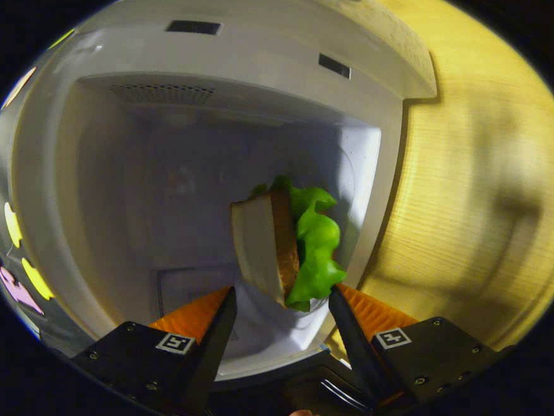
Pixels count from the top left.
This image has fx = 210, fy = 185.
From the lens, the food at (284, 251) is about 119 mm away.
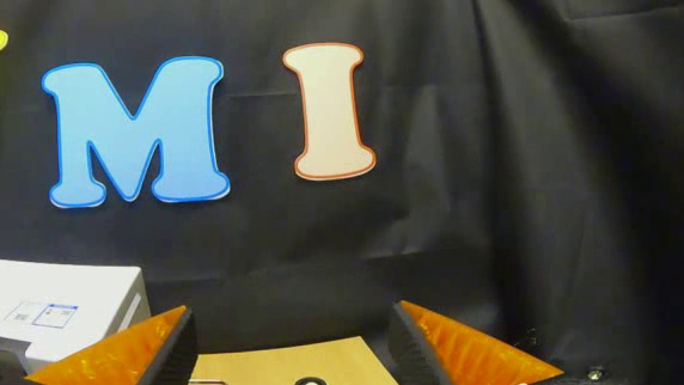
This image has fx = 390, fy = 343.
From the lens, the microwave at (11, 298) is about 337 mm away.
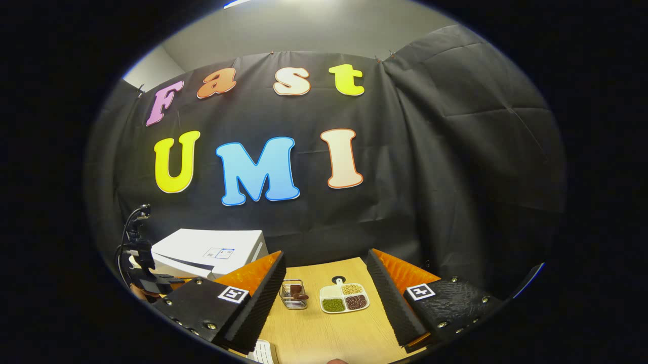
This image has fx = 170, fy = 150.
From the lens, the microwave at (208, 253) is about 321 mm away.
